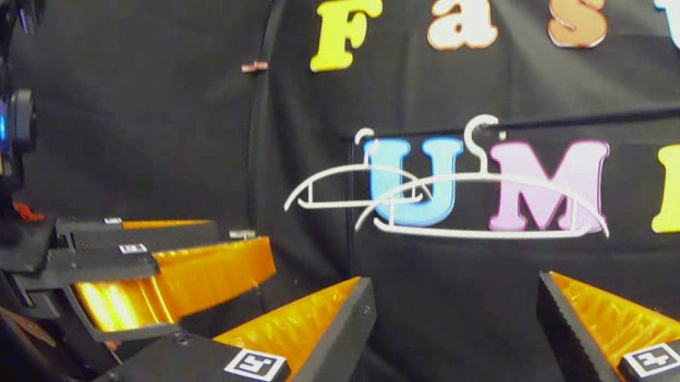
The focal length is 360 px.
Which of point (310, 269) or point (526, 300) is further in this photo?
point (310, 269)

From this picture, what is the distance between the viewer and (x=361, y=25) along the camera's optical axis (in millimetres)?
1107

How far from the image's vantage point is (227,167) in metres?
1.227

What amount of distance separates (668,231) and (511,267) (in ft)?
1.650

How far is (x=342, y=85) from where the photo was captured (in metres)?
1.160

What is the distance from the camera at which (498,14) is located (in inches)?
35.00

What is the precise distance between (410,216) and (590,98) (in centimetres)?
70.1

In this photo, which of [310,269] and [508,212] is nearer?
[508,212]

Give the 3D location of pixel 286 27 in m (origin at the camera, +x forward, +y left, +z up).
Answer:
(1.256, 0.258, 0.714)

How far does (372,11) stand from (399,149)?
577 millimetres

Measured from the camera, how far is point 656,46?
63.6cm

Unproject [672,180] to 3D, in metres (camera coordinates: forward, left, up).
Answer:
(0.652, -0.916, -0.025)

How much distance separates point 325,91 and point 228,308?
3.299 feet

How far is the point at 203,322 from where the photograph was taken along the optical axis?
1.215 meters

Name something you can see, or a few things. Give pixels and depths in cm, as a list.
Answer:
- rail (627, 115): 25.5 cm

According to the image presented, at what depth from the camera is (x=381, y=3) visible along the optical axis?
106.8 centimetres

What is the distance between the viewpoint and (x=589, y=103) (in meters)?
0.781

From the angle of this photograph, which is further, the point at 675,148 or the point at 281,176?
the point at 281,176
